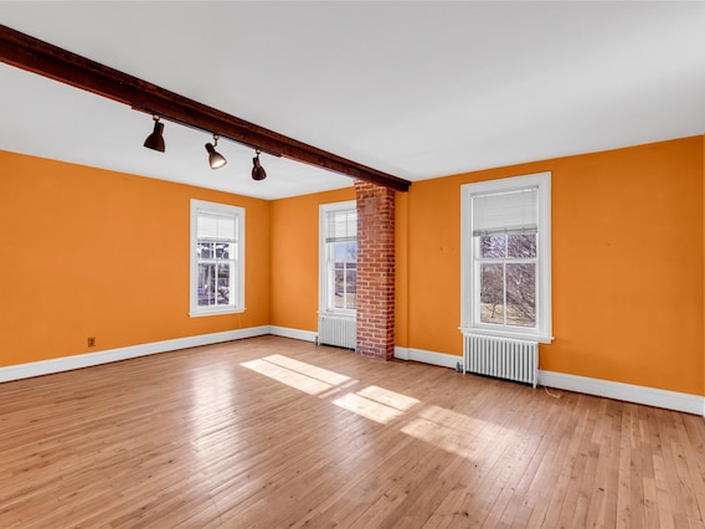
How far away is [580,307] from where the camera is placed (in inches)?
165

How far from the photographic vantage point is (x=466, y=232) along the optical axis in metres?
5.04

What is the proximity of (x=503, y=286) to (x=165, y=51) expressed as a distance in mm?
4348

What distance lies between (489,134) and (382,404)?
9.58ft

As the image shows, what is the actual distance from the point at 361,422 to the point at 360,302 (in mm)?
2677

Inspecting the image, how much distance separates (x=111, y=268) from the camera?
5235mm

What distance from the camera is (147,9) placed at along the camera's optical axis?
6.12 feet

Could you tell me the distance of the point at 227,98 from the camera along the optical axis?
9.39 feet

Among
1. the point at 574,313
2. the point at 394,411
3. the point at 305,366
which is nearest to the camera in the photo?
the point at 394,411

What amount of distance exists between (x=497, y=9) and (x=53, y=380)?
570cm

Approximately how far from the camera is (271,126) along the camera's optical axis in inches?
135

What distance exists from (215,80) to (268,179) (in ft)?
10.1

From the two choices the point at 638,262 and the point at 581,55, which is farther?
the point at 638,262

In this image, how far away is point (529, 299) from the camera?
458 centimetres

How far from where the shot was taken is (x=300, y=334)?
694 cm

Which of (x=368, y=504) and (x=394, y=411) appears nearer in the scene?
(x=368, y=504)

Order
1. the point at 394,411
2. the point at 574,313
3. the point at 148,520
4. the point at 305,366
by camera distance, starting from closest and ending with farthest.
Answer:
the point at 148,520
the point at 394,411
the point at 574,313
the point at 305,366

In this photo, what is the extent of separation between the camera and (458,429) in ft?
10.5

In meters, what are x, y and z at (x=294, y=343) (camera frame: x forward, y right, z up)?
(6.60, -1.05, -1.44)

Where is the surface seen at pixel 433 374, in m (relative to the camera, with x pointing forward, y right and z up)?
(4.81, 1.08, -1.45)

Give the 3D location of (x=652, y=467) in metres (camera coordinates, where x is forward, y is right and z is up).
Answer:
(2.63, 2.16, -1.46)

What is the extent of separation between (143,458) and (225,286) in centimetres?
438

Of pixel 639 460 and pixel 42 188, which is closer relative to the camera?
pixel 639 460
